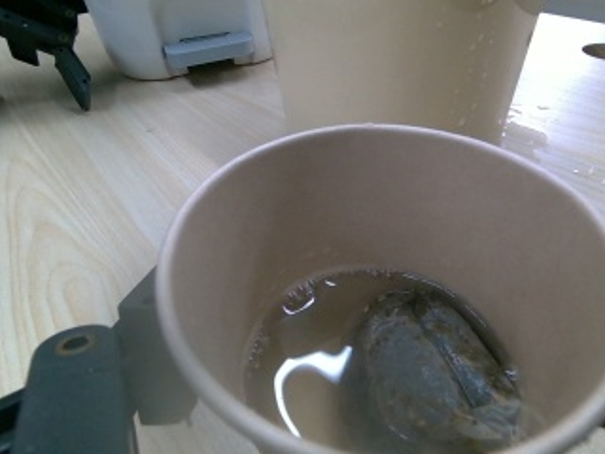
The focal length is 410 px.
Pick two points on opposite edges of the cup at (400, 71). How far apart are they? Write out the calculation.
True size ≈ 12.4 cm
Endpoints: (278, 71), (518, 71)
Size in pixels = 518 - 278 = 240 px
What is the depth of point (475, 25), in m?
0.168
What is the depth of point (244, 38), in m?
0.323
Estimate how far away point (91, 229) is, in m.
0.199
